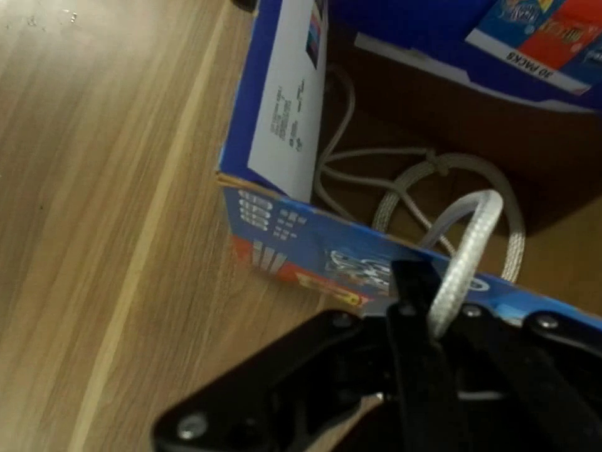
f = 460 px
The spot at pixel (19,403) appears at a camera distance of 0.395 m.
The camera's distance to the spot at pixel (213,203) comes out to 0.410 m.
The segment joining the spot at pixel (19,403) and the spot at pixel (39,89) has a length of 0.261 m.
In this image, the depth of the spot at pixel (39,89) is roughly 0.400 m.
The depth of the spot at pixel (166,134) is 0.407 m.
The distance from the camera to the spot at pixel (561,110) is 0.278 m.
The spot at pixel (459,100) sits 0.320 m from the camera.
